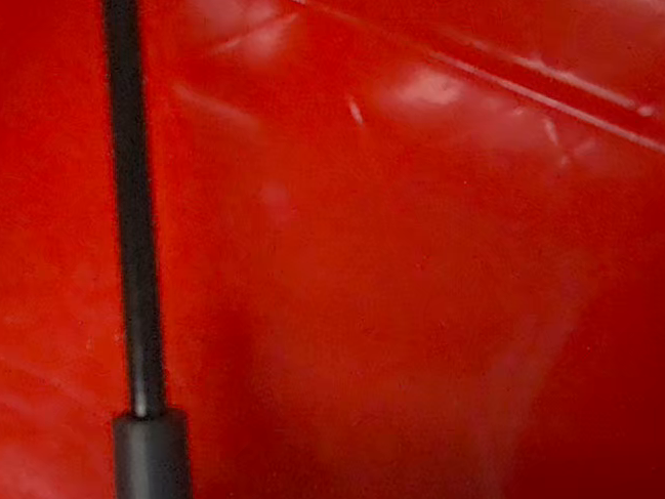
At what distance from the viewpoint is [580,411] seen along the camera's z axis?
0.357ft

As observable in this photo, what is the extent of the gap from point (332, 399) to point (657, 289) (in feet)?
0.158

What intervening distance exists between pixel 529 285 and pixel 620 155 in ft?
0.073

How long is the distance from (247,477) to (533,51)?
0.226ft

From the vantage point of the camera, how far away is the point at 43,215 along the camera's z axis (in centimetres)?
9.8

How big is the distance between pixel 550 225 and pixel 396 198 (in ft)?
0.073

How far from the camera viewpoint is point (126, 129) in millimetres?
77

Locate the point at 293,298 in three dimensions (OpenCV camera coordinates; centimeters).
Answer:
(-0.7, 0.7, 10.4)

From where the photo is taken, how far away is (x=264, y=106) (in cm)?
10.6

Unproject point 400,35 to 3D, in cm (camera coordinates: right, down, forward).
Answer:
(0.9, -3.0, 11.1)

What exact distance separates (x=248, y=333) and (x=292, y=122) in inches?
1.20

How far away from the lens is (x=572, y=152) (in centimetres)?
11.4

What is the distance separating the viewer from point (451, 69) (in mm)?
112

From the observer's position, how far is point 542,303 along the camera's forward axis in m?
0.110

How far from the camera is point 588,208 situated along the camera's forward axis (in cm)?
11.3

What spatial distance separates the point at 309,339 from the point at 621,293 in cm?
4.4

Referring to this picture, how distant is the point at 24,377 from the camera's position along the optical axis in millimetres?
95

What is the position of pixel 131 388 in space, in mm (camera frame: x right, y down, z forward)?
(-22, 14, 73)
